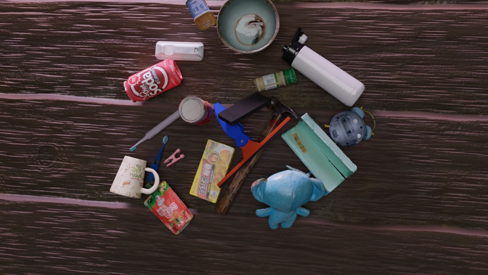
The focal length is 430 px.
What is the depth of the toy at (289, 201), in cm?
107.0
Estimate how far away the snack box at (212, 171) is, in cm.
113.4
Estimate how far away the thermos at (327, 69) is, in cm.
111.0
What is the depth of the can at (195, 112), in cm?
110.2
